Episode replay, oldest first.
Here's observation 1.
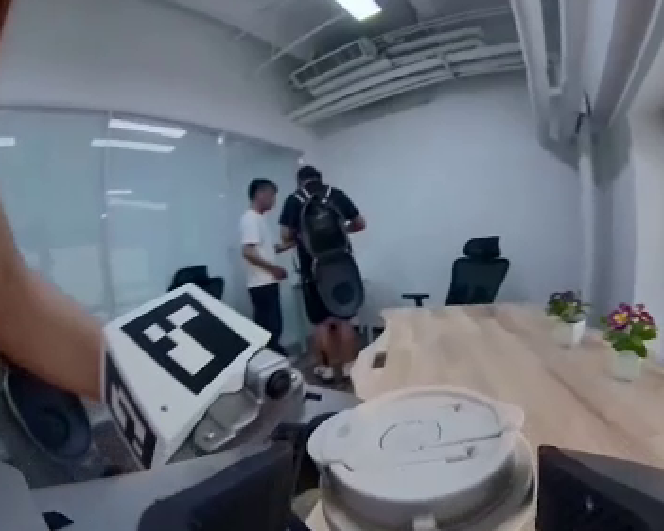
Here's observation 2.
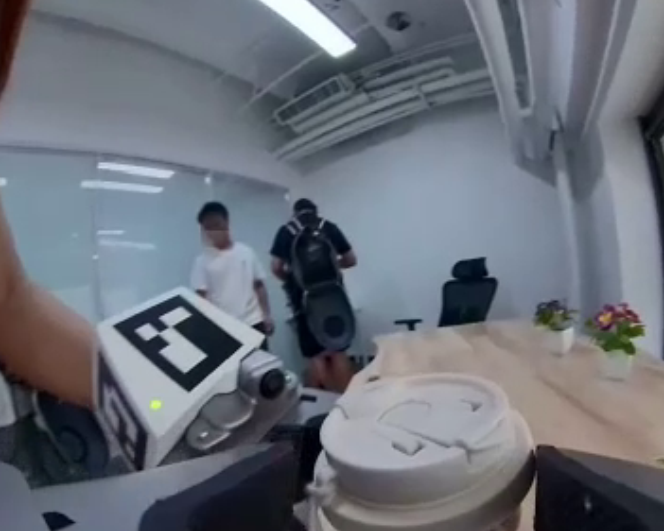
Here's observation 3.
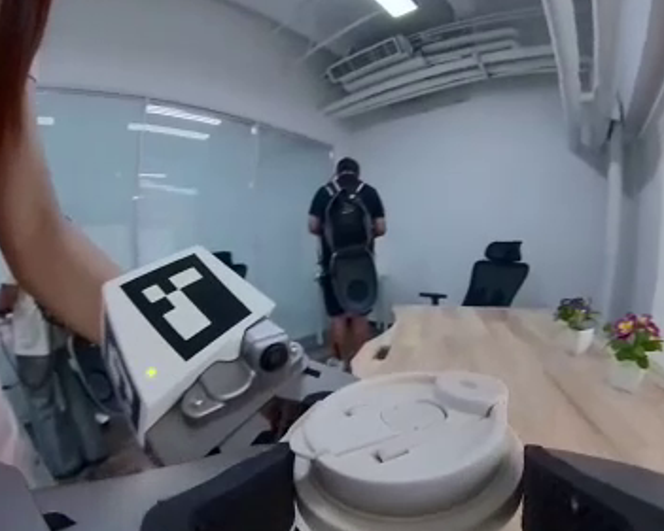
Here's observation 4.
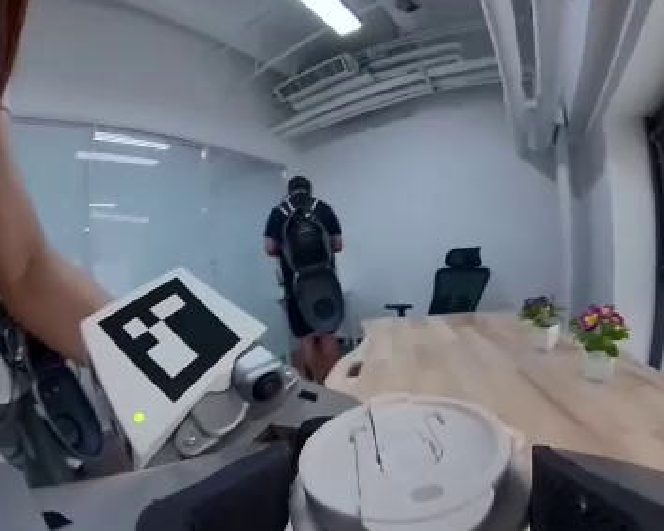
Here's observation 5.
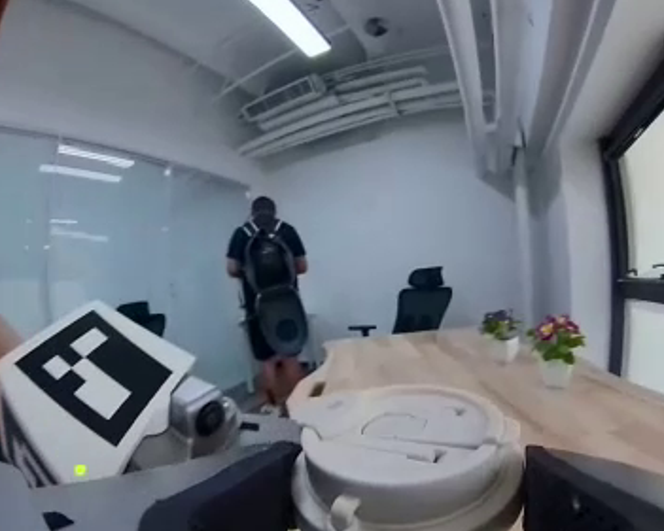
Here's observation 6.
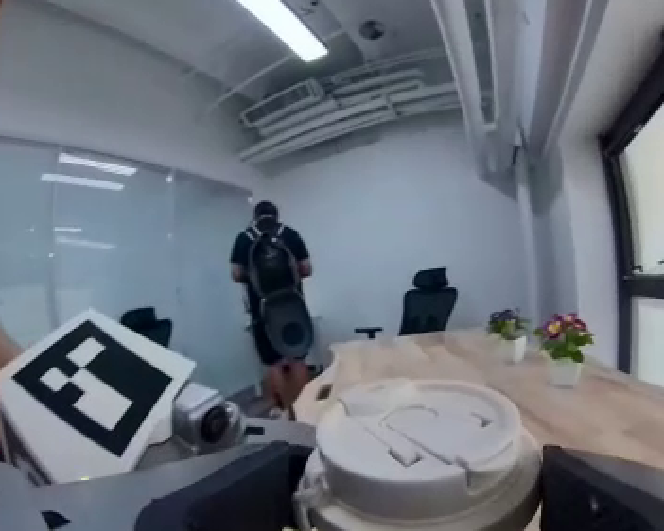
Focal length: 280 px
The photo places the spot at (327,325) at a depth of 3.5 m.
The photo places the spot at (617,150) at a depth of 1.1 m.
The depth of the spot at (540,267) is 2.0 m.
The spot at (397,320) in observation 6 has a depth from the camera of 3.1 m.
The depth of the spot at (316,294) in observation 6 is 3.7 m.
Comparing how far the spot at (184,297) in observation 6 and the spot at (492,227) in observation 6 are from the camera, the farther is the spot at (184,297) in observation 6.
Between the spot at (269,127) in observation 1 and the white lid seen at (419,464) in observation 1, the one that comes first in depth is the white lid seen at (419,464) in observation 1.
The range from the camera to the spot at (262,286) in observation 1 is 2.5 m.
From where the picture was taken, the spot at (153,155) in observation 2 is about 2.7 m away.
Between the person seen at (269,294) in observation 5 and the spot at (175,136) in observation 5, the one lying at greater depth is the spot at (175,136) in observation 5.
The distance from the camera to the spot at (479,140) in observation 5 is 2.0 m.
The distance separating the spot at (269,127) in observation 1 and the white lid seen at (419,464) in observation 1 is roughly 4.0 m.
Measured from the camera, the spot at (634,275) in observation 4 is 1.0 m away.
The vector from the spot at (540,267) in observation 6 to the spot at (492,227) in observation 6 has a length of 0.8 m.
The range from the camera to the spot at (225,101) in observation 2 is 3.4 m.
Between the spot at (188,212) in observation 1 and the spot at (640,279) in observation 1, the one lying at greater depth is the spot at (188,212) in observation 1.
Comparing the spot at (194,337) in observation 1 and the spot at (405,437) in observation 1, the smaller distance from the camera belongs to the spot at (405,437) in observation 1.
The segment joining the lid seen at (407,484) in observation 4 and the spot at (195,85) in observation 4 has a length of 3.8 m.
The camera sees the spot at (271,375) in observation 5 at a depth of 2.3 m.
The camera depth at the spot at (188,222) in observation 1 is 2.9 m.
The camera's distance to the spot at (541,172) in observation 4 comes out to 2.3 m.
